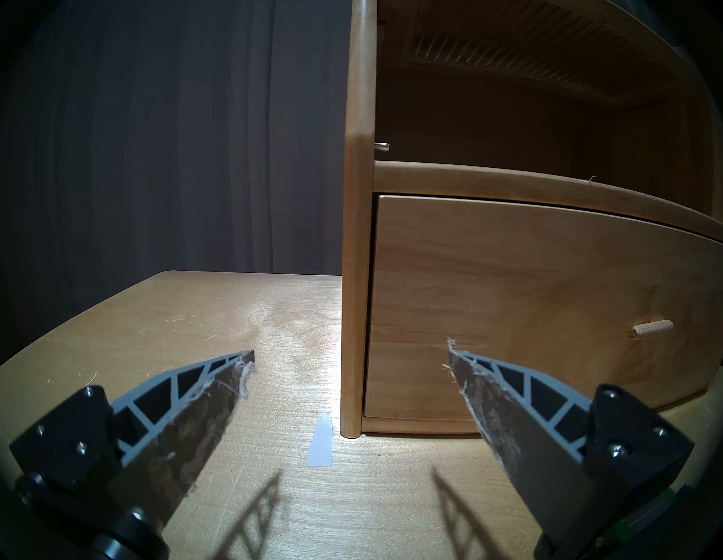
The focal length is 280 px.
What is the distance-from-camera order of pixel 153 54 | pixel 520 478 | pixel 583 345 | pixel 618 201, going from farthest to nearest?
pixel 153 54 → pixel 583 345 → pixel 618 201 → pixel 520 478

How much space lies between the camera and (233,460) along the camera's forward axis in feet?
0.528

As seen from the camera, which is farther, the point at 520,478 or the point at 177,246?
the point at 177,246

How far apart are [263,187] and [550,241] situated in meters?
0.740

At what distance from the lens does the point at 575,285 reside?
0.143 meters

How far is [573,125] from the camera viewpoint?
1.298ft

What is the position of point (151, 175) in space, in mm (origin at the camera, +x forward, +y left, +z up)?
(755, 633, 317)

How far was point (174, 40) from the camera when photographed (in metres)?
0.634

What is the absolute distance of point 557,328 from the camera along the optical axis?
0.497 feet

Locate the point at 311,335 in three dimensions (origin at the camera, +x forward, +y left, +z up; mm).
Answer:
(315, 53, -66)

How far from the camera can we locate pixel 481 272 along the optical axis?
14.3 centimetres

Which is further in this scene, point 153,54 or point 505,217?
point 153,54

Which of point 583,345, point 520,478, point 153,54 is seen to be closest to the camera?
point 520,478

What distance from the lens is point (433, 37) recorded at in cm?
24.7

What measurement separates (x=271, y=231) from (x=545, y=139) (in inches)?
26.52

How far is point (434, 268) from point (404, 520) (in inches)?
5.43

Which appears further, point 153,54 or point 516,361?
point 153,54

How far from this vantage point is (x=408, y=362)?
162mm

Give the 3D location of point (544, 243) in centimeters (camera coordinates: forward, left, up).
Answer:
(13.7, -9.9, 1.9)

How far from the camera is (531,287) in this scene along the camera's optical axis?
0.144m

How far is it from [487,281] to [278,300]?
1.081 ft

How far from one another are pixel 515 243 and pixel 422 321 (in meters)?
0.064

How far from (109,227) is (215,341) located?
2.947 feet
